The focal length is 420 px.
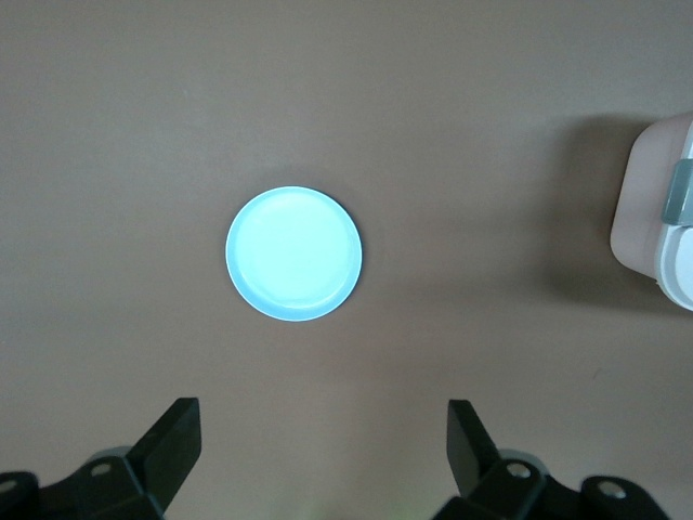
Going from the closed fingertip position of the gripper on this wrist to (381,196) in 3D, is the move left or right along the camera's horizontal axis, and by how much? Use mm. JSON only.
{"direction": "right", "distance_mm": 54}

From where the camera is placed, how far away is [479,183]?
0.565 meters

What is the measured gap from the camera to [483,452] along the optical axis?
115 millimetres

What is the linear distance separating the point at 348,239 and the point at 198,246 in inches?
8.38

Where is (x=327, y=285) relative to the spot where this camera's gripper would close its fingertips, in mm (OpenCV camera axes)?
(-21, -33, 430)

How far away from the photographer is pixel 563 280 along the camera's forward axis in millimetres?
588

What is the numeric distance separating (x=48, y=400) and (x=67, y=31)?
535 millimetres

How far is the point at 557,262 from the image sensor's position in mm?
583

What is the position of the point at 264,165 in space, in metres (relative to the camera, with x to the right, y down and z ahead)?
(-0.115, -0.135, 0.569)

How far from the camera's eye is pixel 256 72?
0.545 m

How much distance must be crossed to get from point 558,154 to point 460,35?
20.0 cm

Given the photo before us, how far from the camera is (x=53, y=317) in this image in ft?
2.041

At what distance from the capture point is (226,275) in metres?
0.602

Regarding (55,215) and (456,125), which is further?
(55,215)

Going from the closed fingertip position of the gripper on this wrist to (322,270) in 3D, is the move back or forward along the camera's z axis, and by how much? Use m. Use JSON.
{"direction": "forward", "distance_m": 0.426}

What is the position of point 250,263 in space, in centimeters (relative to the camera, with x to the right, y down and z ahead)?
(-14.0, -0.1, 59.2)

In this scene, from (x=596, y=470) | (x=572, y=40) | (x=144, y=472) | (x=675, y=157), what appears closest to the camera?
(x=144, y=472)

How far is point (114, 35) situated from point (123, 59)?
3.0 cm

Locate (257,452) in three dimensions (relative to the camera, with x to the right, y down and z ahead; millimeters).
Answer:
(-146, 295, 656)

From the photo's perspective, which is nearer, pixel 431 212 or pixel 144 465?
pixel 144 465

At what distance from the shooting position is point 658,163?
46.8 centimetres

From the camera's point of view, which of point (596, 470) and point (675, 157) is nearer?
point (675, 157)

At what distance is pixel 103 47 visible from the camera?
54.5 centimetres

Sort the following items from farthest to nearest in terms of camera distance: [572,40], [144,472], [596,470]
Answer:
1. [596,470]
2. [572,40]
3. [144,472]

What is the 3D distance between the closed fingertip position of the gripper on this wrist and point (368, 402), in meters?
0.493

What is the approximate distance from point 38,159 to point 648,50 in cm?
81.9

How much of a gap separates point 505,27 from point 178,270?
54.5 cm
